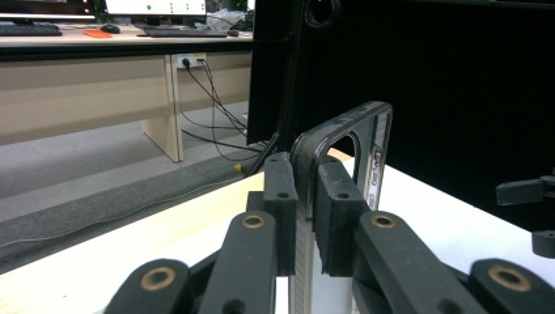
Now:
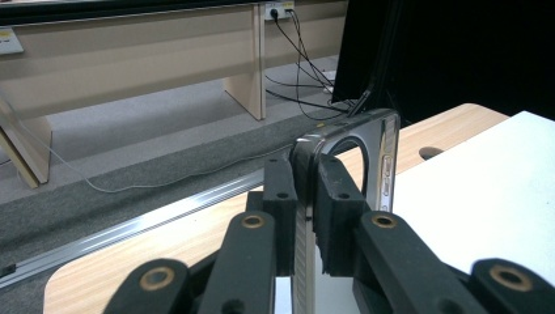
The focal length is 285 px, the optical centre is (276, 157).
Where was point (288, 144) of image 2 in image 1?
[203, 186]
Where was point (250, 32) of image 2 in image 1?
[163, 78]
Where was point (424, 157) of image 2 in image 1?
hidden
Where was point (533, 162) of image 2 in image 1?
hidden
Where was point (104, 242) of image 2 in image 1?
out of view
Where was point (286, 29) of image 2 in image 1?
[198, 76]
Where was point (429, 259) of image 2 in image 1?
on the gripper
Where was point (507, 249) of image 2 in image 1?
hidden
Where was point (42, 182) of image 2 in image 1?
out of view
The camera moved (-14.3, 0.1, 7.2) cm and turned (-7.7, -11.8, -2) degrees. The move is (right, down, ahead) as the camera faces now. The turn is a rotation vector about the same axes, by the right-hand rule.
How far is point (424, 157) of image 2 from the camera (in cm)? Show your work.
Same point in image 1: hidden, so can't triangulate
Depth by eye ≈ 46.8 cm
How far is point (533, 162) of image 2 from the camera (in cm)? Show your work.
Same point in image 1: hidden, so can't triangulate
Depth by eye ≈ 42.3 cm
